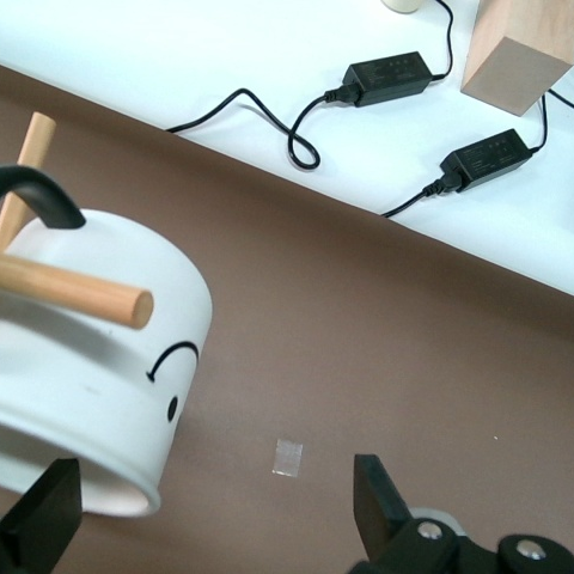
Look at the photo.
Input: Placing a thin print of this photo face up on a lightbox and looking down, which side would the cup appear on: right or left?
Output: left
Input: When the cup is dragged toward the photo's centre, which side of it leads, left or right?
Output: right
